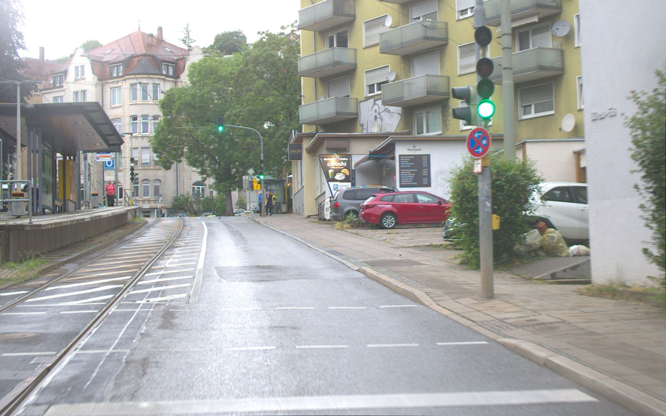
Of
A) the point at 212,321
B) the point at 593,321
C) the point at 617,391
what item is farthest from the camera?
the point at 212,321

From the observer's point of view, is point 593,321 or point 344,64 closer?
point 593,321

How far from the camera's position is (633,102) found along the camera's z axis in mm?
16248

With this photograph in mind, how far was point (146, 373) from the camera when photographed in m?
9.96

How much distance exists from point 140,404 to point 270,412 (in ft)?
3.27

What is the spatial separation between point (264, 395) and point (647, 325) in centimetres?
500

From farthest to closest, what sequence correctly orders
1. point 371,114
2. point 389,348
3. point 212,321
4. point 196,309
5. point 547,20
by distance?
point 371,114 > point 547,20 > point 196,309 > point 212,321 > point 389,348

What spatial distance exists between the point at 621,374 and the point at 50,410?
425 centimetres

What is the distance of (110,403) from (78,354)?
9.08ft

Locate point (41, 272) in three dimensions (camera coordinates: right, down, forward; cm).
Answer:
(-532, 125, 2182)

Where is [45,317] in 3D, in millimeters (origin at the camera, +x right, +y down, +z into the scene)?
(-3494, 1378, 14570)

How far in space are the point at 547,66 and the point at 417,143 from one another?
7.11 meters

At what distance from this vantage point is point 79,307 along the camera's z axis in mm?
15856

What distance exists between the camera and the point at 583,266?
19694 millimetres

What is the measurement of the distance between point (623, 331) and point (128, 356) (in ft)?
15.9

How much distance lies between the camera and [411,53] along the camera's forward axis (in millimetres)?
63303

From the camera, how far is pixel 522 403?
331 inches

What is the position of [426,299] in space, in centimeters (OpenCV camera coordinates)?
(132, 131, 1637)

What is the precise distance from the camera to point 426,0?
62.3 meters

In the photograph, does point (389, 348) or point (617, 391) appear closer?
point (617, 391)

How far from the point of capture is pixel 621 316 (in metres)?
13.2

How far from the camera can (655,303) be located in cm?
1427

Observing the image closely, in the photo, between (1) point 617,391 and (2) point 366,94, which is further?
(2) point 366,94
